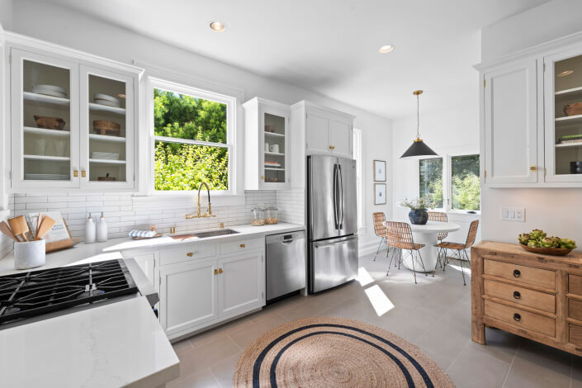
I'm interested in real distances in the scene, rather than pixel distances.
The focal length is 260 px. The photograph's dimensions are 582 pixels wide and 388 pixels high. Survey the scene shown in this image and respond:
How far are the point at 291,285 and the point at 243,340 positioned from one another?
37.1 inches

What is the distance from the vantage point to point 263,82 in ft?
12.4

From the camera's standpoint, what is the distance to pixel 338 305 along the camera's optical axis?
317 cm

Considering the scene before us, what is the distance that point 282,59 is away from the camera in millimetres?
3312

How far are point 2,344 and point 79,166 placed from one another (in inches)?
67.4

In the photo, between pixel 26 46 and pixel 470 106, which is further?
pixel 470 106

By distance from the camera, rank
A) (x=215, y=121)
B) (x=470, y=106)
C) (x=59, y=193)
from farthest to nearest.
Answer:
(x=470, y=106), (x=215, y=121), (x=59, y=193)

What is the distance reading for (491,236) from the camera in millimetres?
2592

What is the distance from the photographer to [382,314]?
292 centimetres

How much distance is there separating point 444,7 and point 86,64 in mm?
3098

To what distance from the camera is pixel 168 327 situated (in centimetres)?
234

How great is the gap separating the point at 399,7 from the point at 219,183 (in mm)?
2651

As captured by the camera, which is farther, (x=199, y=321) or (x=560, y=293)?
(x=199, y=321)

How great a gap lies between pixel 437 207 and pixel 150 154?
531 cm

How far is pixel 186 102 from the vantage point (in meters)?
3.16

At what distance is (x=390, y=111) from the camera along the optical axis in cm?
548

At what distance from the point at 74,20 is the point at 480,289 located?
435cm

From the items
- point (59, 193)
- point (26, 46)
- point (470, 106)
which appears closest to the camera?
point (26, 46)

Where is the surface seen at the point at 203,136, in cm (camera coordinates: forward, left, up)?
(329, 109, 71)

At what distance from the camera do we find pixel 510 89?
90.5 inches

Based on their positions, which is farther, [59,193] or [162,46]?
[162,46]

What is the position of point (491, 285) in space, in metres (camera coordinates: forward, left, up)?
(2.24, -1.70, -0.77)

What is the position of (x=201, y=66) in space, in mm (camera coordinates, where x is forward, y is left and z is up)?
(3188, 1074, 1536)
